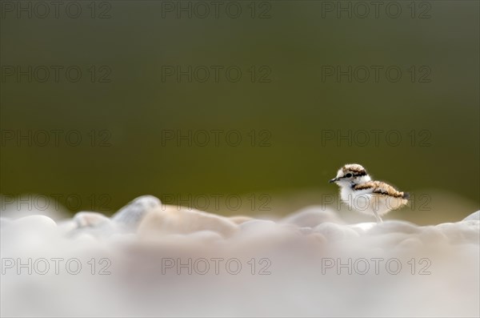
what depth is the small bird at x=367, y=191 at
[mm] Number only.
673
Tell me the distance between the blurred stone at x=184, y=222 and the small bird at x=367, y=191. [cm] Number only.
19.9
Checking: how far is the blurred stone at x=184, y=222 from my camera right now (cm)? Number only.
53.6
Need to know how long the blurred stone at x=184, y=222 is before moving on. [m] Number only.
0.065
